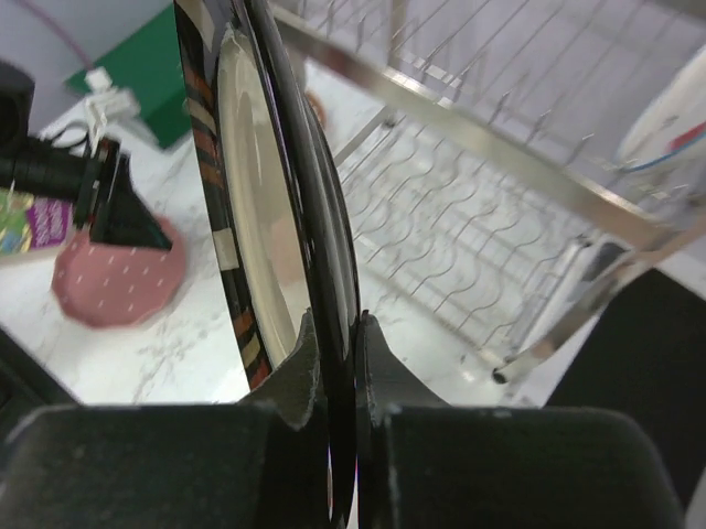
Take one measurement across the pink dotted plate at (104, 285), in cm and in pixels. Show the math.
True size ≈ 19.4 cm
Edges: (51, 287), (185, 264)
Size in the image = √((185 - 51)² + (287 - 264)²) = 136 px
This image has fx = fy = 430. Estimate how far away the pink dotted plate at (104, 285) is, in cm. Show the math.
Depth = focal length · true size / size in the image = 430 · 19.4 / 136 = 61.3 cm
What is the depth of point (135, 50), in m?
0.830
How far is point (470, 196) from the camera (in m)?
0.703
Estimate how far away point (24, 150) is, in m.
0.413
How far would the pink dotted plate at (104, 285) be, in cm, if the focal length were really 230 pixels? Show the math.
Depth = focal length · true size / size in the image = 230 · 19.4 / 136 = 32.8 cm
